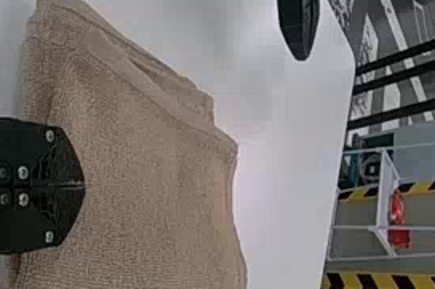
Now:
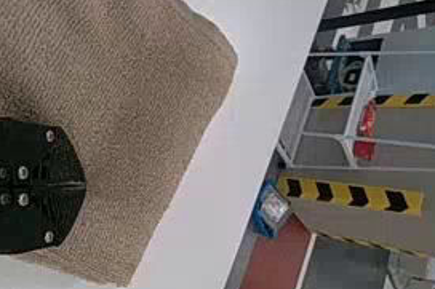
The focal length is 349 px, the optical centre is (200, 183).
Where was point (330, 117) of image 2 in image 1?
[358, 209]
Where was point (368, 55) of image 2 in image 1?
[383, 150]
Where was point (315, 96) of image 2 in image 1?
[340, 190]
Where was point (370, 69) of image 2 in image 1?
[388, 161]
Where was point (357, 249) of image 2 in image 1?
out of view
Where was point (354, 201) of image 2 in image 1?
out of view
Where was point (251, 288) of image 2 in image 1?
out of view
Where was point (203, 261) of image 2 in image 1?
out of view
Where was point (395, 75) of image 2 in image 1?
[414, 165]
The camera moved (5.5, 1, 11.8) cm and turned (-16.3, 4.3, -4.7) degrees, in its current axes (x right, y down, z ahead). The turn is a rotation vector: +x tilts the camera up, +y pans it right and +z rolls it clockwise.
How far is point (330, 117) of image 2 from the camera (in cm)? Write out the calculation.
In image 1: (358, 209)
Lens distortion: small
Without the rotation = (358, 209) rotated by (16.3, -4.3, 4.7) degrees = (331, 121)
Parallax in y = 121 - 117 = 4 px, too small to triangulate
Depth by eye ≈ 219.2 cm
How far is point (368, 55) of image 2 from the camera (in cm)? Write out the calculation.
In image 1: (383, 150)
Lens distortion: small
Without the rotation = (383, 150) rotated by (16.3, -4.3, 4.7) degrees = (367, 63)
Parallax in y = 63 - 55 = 8 px, too small to triangulate
Depth by eye ≈ 181.5 cm
